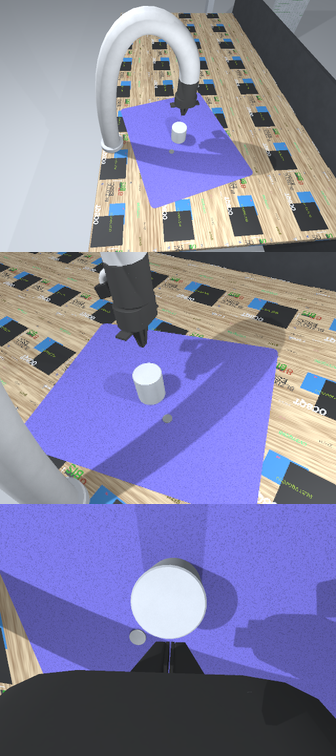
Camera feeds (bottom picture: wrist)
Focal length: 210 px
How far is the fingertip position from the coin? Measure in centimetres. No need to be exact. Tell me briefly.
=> 16 centimeters in a straight line.
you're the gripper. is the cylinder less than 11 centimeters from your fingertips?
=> Yep.
